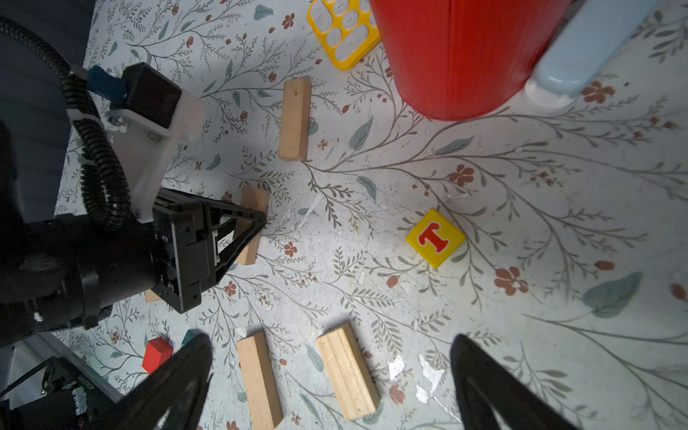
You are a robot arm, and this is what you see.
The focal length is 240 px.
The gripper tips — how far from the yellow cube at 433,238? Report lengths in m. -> 0.109 metres
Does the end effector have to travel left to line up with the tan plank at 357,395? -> No
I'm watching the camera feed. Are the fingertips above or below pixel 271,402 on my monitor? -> Above
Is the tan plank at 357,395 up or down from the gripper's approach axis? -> Down
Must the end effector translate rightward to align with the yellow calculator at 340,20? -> Yes
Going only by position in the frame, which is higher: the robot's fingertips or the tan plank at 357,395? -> The robot's fingertips
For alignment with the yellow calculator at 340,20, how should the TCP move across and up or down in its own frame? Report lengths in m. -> Right 0.012 metres, then up 0.135 metres
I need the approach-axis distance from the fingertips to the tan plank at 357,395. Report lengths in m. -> 0.044 metres
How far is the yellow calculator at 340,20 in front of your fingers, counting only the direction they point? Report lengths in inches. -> 8.6 inches
